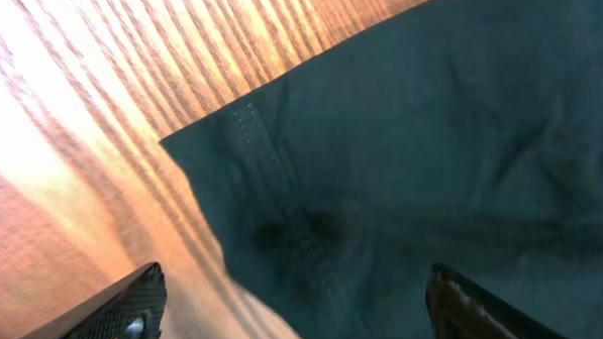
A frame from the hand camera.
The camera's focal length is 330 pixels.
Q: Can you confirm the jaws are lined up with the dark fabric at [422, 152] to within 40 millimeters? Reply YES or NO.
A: NO
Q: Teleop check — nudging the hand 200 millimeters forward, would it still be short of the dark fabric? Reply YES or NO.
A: NO
